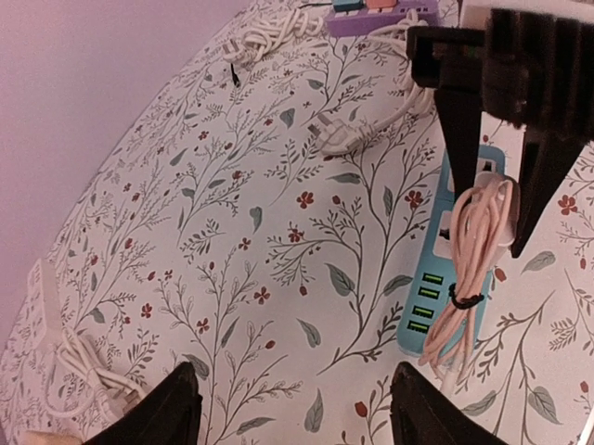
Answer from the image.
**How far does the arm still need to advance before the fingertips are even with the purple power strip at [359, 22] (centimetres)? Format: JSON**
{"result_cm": 38.8}

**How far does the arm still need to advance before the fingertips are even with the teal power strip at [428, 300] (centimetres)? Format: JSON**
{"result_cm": 7.5}

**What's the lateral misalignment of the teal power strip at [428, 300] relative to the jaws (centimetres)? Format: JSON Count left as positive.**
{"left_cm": -7.9}

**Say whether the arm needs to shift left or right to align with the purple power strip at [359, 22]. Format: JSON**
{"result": "right"}

